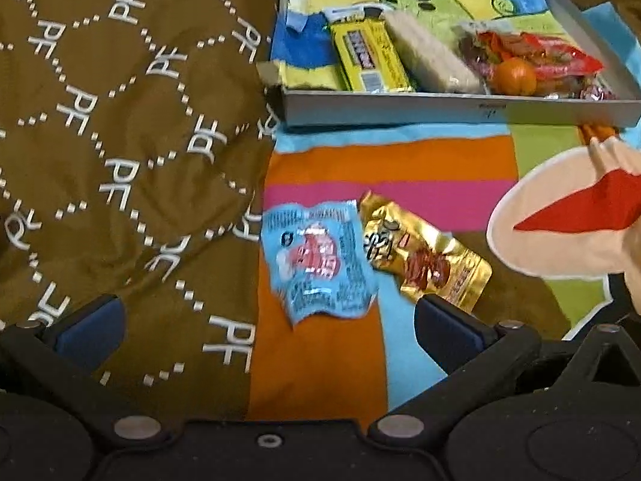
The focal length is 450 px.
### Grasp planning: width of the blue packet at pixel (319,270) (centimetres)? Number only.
5.9

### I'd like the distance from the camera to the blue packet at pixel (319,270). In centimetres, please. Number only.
25.8

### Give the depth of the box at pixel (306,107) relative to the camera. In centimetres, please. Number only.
33.9

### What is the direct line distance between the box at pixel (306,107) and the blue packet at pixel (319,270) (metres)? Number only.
0.136

